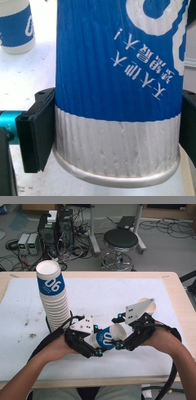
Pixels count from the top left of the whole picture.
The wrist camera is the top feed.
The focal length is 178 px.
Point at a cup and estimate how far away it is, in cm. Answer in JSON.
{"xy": [117, 82], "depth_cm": 7.1}
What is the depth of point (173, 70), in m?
0.074
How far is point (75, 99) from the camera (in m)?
0.077
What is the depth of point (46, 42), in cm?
31.5
